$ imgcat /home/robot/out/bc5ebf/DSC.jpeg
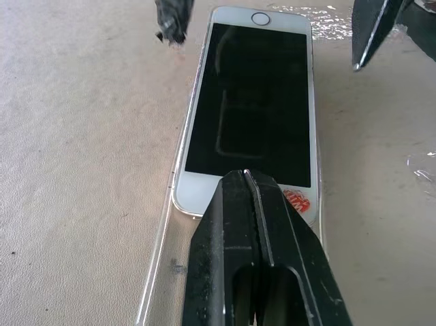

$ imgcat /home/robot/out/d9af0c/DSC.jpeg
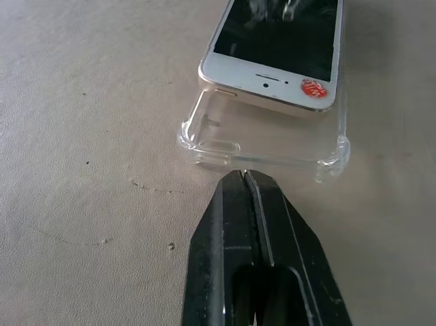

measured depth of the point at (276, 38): 123 millimetres.
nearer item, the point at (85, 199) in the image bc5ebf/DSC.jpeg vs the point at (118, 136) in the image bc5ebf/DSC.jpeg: The point at (85, 199) in the image bc5ebf/DSC.jpeg.
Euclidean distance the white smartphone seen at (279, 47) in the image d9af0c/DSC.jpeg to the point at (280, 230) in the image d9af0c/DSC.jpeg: 89 millimetres.
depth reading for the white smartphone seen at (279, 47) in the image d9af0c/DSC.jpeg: 120 millimetres.
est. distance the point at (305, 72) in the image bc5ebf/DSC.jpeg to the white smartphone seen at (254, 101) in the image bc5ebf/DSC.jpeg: 32 millimetres.
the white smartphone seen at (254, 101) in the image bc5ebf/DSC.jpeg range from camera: 121 millimetres.
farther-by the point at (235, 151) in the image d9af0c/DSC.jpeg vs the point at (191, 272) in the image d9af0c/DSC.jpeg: 57 millimetres.
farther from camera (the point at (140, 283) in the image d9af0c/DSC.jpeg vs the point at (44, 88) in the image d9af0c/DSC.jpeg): The point at (44, 88) in the image d9af0c/DSC.jpeg.
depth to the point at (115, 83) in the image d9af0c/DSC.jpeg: 135 millimetres.
